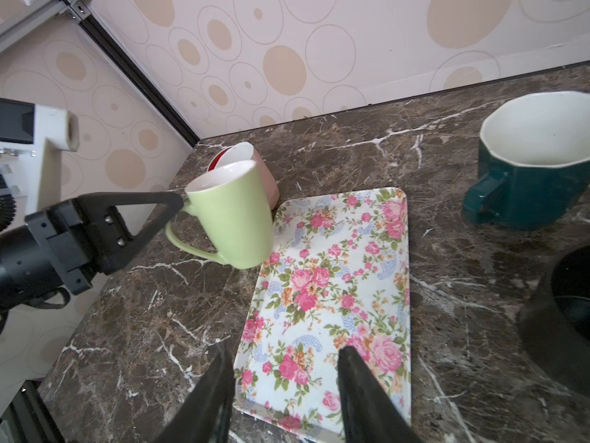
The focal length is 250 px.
Q1. Depth to the surface at column 512, row 59, please.
Options: 16.0 inches | 9.3 inches
A1. 16.0 inches

Q2. How far is the surface at column 18, row 233 from where the picture was taken?
Options: 4.0 inches | 25.5 inches | 7.5 inches | 13.8 inches
A2. 7.5 inches

Q3. How far away from the viewer does the surface at column 573, row 121 sit?
Options: 8.4 inches | 4.3 inches
A3. 8.4 inches

Q4. What distance separates the surface at column 96, row 385 from the camera?
Options: 8.5 inches | 4.2 inches | 17.4 inches | 35.6 inches
A4. 17.4 inches

Q5. From this vantage point, how far off is the surface at column 401, row 48?
Options: 10.1 inches | 3.3 inches | 5.8 inches | 17.7 inches
A5. 17.7 inches

Q6. How far is the surface at column 268, row 408 to the surface at column 395, row 312?
Options: 14.5 inches | 7.2 inches
A6. 7.2 inches

